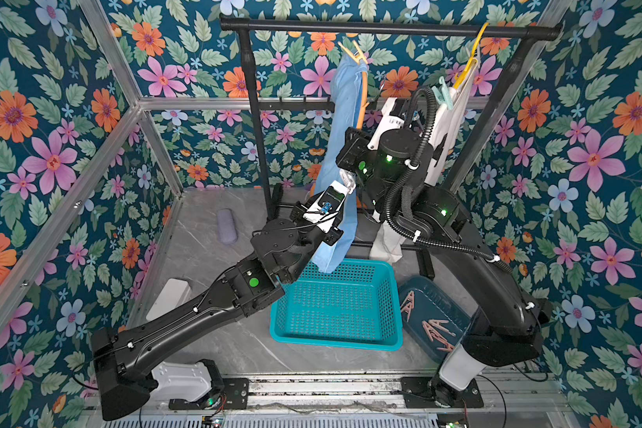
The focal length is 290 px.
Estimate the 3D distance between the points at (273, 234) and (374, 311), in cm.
60.6
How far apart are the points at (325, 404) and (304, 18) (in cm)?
102.0
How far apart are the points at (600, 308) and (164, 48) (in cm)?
130.3
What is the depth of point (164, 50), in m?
0.83
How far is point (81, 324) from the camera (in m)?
0.74
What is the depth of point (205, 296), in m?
0.44
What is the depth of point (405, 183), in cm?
39.1
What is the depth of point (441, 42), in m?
0.82
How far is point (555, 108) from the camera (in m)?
0.77
